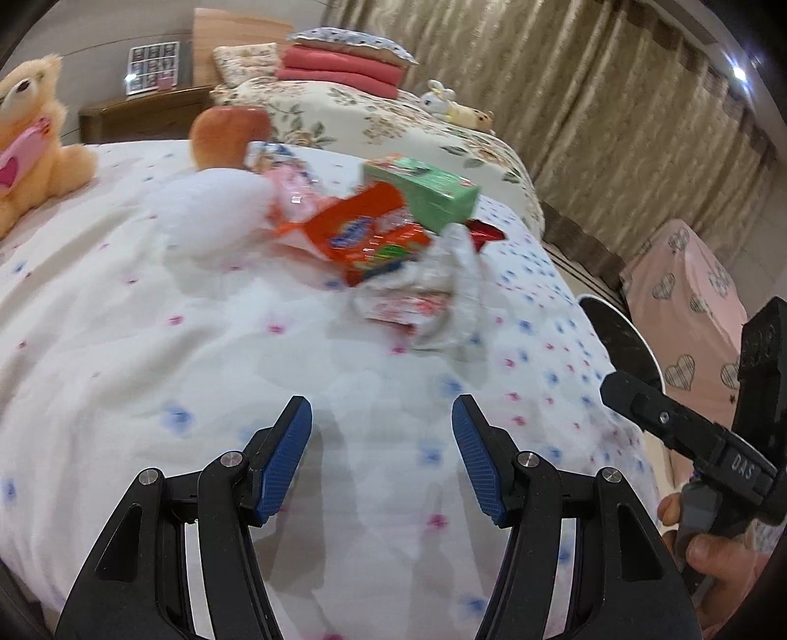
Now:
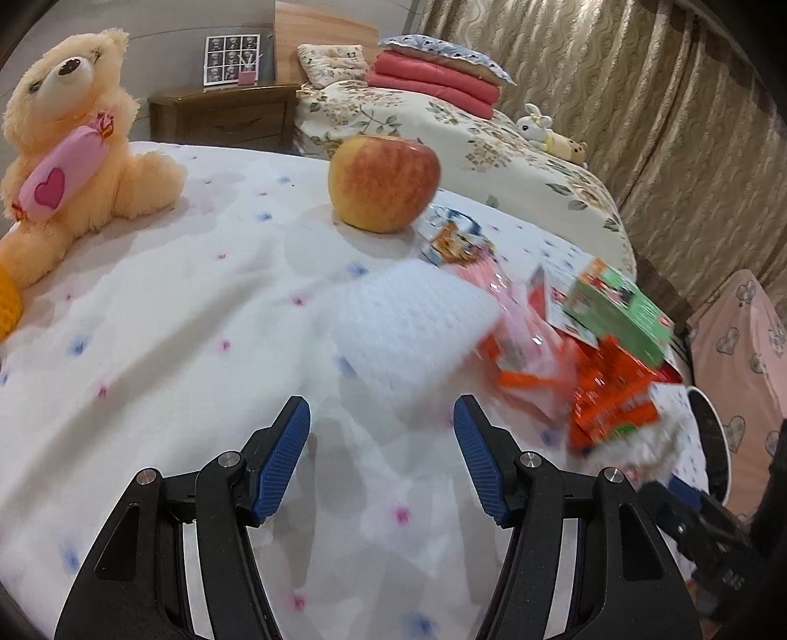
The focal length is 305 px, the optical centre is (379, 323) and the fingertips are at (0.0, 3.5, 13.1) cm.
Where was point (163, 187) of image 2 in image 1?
[81, 170]
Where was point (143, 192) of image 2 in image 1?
[68, 173]
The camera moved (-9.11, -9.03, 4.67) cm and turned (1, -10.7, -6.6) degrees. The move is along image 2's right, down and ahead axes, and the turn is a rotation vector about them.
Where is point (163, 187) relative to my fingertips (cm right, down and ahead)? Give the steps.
In image 1: (81, 170)
Lens distortion: too large to triangulate
Depth by eye ≈ 19.5 cm
Right of the camera ≈ -18.8 cm
Down from the camera ≈ -11.8 cm
From the fingertips = (right, down, depth) - fingertips = (-18.8, -11.8, 19.5) - (0.0, 3.5, 13.1) = (-18.8, -15.3, 6.4) cm
If I closed now, would that point be between the fingertips? no
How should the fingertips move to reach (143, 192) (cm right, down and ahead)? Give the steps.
In image 1: (68, 173)
Lens distortion: too large to triangulate
Depth by eye ≈ 18.3 cm
Right of the camera ≈ -20.2 cm
Down from the camera ≈ -11.2 cm
From the fingertips = (right, down, depth) - fingertips = (-20.2, -11.2, 18.3) - (0.0, 3.5, 13.1) = (-20.2, -14.7, 5.2) cm
If I closed now, would that point be between the fingertips? no
